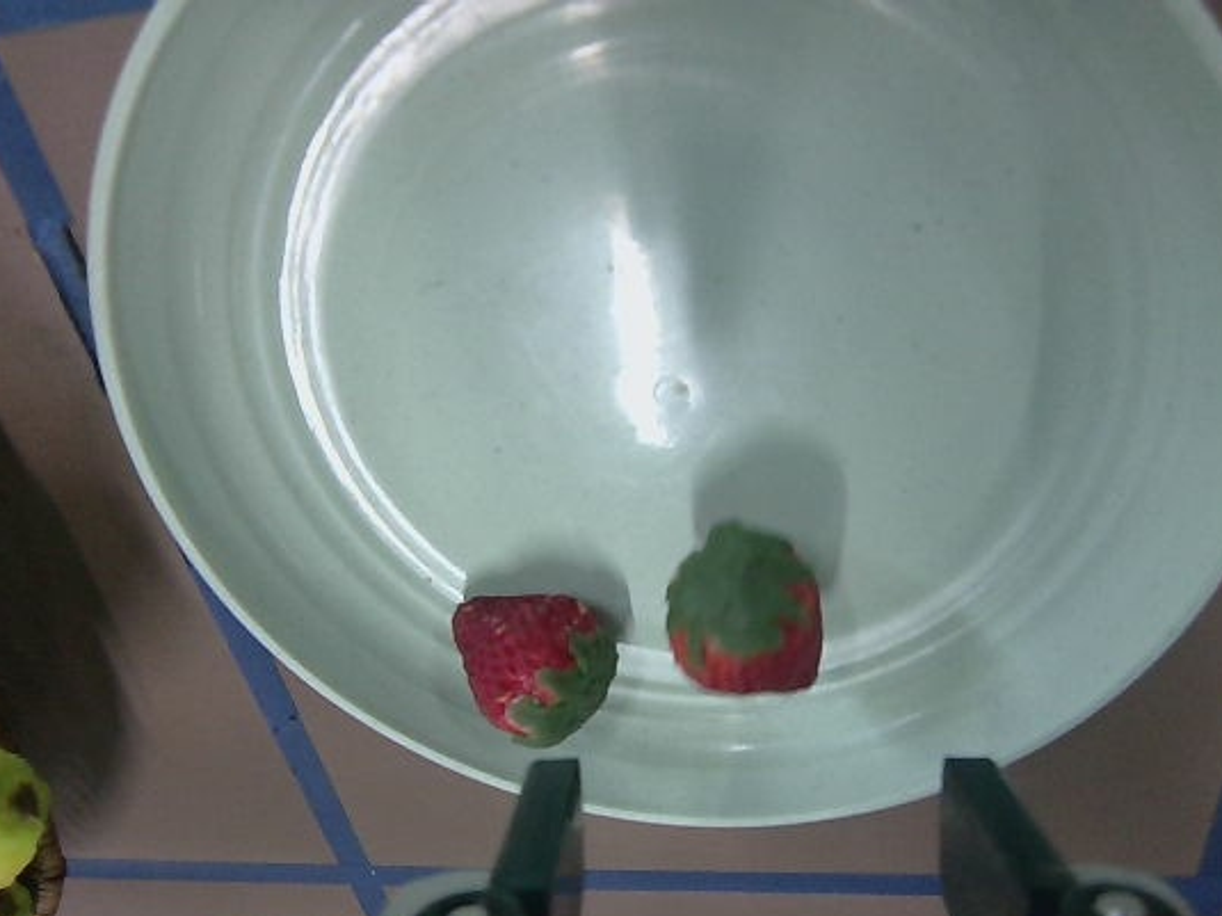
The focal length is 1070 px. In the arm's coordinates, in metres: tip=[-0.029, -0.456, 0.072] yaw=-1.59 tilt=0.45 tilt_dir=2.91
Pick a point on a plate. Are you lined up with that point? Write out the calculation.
Plate: at (489, 295)
Spot straight below the gripper: (780, 568)
Gap right in the image ≈ -0.053 m
Gap up in the image ≈ 0.050 m
Image right, in the arm's axes = (cos(yaw), sin(yaw)) = (cos(-1.59), sin(-1.59)) = (-0.019, -1.000)
Image up, in the arm's axes = (-sin(yaw), cos(yaw)) = (1.000, -0.019)
Move = gap right · image right + gap up · image up = -0.053 · (-0.019, -1.000) + 0.050 · (1.000, -0.019) = (0.051, 0.052) m
Target = tip + move = (-0.029, -0.456) + (0.051, 0.052) = (0.022, -0.404) m
Length of the move = √(0.051² + 0.052²) = 0.073 m
Lined up (within 0.02 m)? 0.073 ≥ 0.02, so no
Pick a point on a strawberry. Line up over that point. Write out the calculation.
Strawberry: at (743, 595)
Spot straight below the gripper: (780, 568)
Gap right in the image ≈ -0.006 m
Gap up in the image ≈ -0.003 m
Image right, in the arm's axes = (cos(yaw), sin(yaw)) = (cos(-1.59), sin(-1.59)) = (-0.019, -1.000)
Image up, in the arm's axes = (-sin(yaw), cos(yaw)) = (1.000, -0.019)
Move = gap right · image right + gap up · image up = -0.006 · (-0.019, -1.000) + (-0.003) · (1.000, -0.019) = (-0.003, 0.006) m
Target = tip + move = (-0.029, -0.456) + (-0.003, 0.006) = (-0.032, -0.450) m
Length of the move = √((-0.003)² + 0.006²) = 0.007 m
Lined up before moving (within 0.02 m)? 0.007 < 0.02, so yes
